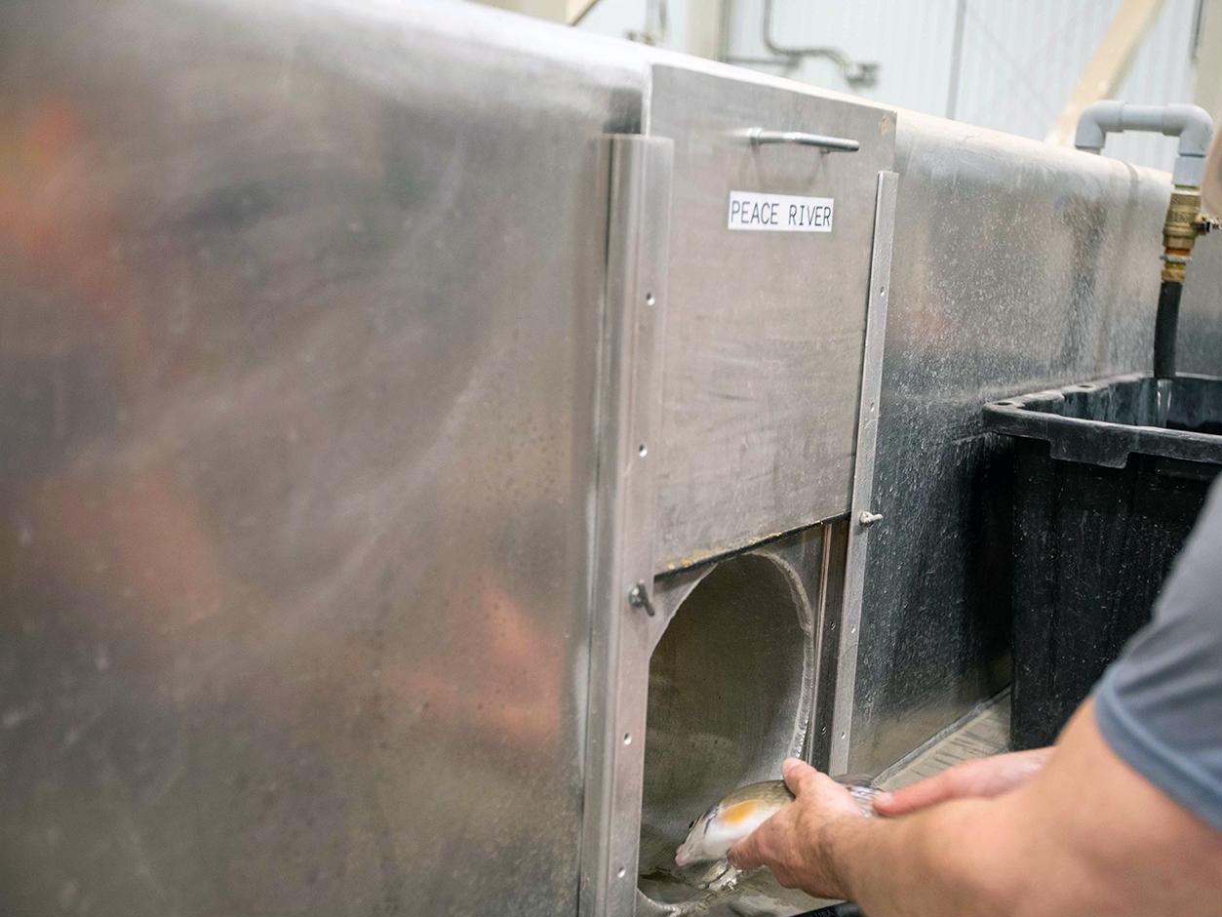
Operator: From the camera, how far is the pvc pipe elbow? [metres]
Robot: 2.38 metres
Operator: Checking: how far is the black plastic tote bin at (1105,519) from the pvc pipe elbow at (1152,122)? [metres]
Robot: 0.75 metres
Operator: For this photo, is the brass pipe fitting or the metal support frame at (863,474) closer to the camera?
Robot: The metal support frame
